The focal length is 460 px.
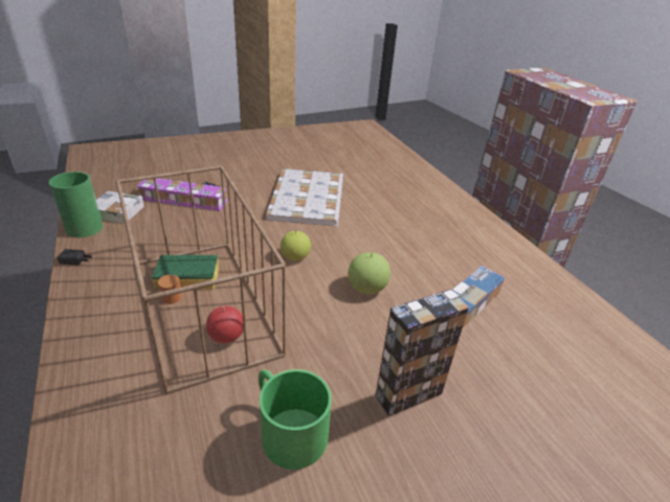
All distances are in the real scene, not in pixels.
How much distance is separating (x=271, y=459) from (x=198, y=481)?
89 millimetres

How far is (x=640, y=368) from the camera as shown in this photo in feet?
2.421

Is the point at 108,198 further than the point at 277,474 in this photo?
Yes

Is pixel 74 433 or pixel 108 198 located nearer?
pixel 74 433

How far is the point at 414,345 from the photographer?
0.563 metres

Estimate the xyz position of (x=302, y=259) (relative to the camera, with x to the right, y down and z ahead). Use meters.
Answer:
(-0.066, 0.018, 0.921)

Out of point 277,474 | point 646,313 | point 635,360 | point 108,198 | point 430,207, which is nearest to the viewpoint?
point 277,474

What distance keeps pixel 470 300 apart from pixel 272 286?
0.344 metres

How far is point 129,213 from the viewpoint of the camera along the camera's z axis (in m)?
0.997

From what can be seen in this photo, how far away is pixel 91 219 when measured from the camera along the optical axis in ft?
3.050

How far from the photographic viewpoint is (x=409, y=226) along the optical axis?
3.447 ft

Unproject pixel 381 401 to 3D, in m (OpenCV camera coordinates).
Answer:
(0.066, 0.212, 0.645)

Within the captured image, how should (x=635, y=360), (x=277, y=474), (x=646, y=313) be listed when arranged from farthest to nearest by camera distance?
(x=646, y=313) → (x=635, y=360) → (x=277, y=474)

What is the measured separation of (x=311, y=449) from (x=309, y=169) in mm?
847

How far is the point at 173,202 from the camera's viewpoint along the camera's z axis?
3.479ft

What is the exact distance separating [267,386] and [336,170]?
803 millimetres

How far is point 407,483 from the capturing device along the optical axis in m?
0.561

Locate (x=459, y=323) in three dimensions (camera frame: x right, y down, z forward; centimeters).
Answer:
(15.8, 9.3, 58.3)

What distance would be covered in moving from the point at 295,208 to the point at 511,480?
0.688 meters

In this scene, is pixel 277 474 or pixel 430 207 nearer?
pixel 277 474

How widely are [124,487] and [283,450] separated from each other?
0.190 m

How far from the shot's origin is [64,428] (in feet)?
1.946

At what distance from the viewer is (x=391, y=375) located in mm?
602
